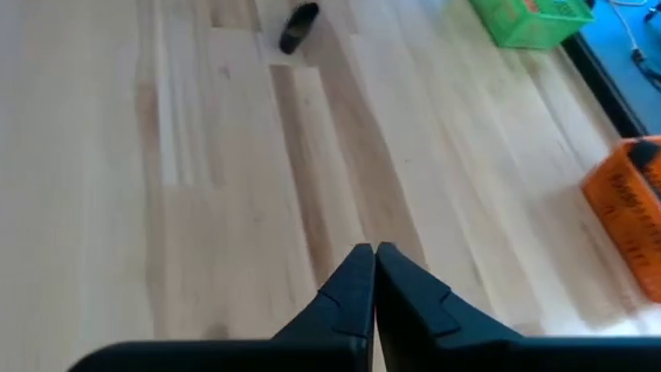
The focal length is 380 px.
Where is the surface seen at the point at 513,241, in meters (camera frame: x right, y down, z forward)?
(0.153, 0.047, 0.312)

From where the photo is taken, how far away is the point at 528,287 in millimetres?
295

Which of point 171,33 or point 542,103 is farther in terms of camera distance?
point 542,103

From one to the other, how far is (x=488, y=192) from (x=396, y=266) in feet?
0.90

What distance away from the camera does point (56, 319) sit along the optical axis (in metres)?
0.20

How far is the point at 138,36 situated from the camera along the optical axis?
0.990 feet

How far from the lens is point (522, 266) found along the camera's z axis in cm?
30.3

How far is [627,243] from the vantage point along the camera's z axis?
334mm

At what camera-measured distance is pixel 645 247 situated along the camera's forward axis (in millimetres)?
320

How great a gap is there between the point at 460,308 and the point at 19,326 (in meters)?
0.22

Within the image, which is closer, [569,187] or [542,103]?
[569,187]

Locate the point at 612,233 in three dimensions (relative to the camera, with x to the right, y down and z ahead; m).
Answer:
(0.267, 0.045, 0.347)

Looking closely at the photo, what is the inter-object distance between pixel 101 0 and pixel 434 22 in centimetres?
33.1

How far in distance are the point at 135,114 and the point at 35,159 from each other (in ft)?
0.21

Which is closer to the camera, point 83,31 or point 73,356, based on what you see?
point 73,356

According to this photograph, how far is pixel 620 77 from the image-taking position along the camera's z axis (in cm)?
231.7

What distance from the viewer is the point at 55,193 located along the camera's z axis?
0.745 feet
